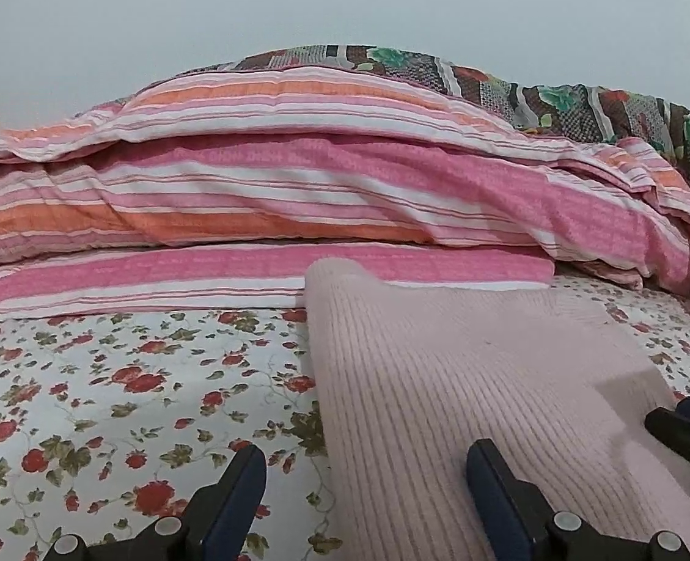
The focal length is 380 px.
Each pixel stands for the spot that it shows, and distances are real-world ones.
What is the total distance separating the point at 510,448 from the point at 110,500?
165mm

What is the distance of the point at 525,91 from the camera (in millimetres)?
508

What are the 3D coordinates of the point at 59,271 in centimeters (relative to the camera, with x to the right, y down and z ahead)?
(-32.0, -2.8, 33.4)

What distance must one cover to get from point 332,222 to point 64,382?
0.28 m

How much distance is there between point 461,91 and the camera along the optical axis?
46.9cm

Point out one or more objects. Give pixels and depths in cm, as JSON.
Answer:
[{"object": "flowered bedsheet", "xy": [66, 418], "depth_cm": 15.8}, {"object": "pink sweater", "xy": [470, 394], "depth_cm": 14.3}]

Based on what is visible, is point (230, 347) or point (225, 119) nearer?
point (230, 347)

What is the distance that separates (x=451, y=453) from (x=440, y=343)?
0.246 feet

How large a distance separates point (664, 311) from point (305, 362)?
45.9 cm

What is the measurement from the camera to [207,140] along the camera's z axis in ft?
1.11

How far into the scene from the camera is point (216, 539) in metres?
0.07

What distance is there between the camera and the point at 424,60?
49.3 cm

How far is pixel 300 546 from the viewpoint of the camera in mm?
108

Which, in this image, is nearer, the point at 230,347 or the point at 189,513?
the point at 189,513

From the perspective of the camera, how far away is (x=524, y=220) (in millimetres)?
369

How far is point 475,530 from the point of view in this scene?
0.09m

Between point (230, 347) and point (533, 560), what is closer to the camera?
point (533, 560)

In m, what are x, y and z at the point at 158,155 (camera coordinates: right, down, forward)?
(-0.188, -0.135, 0.336)
